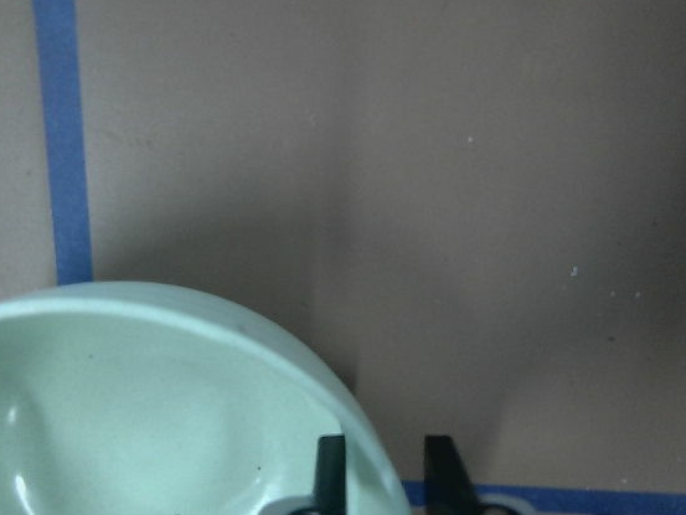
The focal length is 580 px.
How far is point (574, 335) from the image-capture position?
0.566ft

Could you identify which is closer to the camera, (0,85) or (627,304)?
(0,85)

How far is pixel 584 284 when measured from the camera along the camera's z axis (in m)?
0.167

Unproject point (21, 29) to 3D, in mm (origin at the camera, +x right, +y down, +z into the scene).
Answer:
(-80, -57, 144)

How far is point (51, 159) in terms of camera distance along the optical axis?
6.07 inches

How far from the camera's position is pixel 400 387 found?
0.177m

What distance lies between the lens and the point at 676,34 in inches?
5.77

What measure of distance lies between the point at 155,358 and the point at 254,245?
0.045 meters

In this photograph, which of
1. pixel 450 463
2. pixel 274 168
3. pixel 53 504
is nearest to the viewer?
pixel 450 463

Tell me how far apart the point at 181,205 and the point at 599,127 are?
0.375ft

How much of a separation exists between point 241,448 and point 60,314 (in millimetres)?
67

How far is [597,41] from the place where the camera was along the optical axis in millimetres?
147

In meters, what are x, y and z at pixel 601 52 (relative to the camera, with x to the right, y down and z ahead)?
(0.066, -0.052, 0.148)

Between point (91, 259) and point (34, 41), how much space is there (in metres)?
0.058

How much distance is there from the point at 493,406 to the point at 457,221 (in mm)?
61

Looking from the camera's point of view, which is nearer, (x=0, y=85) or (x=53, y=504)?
(x=0, y=85)

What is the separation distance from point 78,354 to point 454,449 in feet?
0.353

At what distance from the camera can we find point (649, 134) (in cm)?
15.4

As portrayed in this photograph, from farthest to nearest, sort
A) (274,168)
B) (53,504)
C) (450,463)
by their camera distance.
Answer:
1. (53,504)
2. (274,168)
3. (450,463)

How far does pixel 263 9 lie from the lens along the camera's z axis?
0.471ft

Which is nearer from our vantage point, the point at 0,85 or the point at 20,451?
the point at 0,85

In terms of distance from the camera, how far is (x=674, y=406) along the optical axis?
0.592 ft

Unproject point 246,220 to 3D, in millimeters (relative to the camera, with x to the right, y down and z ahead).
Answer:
(-27, -10, 160)
